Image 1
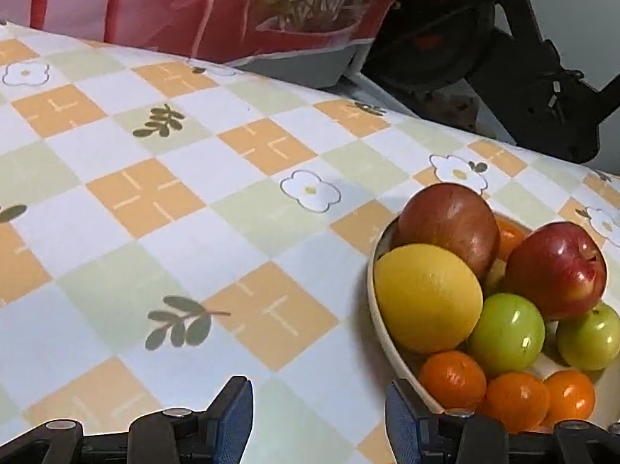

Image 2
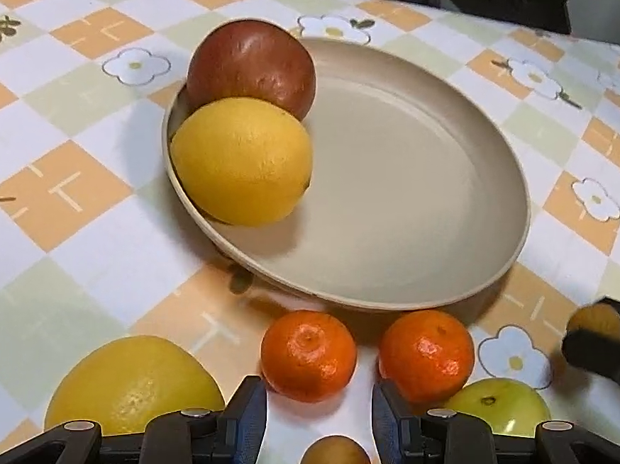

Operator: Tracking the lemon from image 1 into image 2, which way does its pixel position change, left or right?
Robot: Left.
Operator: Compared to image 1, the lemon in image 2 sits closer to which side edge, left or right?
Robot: Left.
